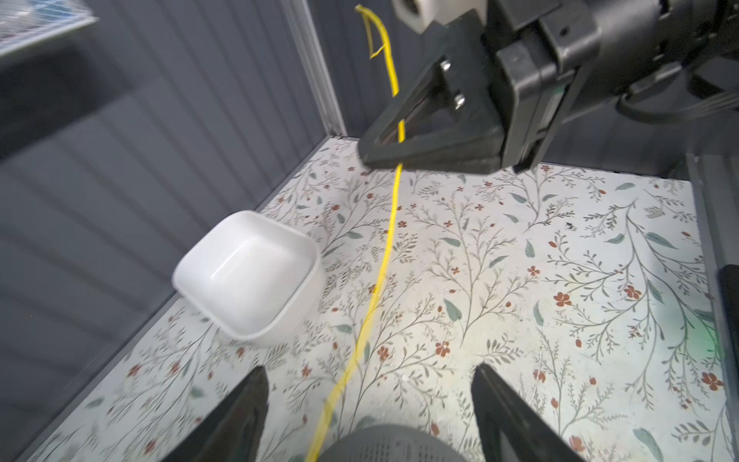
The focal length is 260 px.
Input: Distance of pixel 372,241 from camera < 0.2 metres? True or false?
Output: false
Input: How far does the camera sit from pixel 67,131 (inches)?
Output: The camera is 13.8 inches from pixel 67,131.
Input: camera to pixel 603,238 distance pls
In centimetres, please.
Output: The depth is 36.7 centimetres.
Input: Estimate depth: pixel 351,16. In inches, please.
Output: Close to 21.1 inches.
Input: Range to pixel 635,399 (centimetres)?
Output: 25.8 centimetres.
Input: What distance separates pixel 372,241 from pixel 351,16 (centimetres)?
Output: Roughly 44.1 centimetres in a straight line.
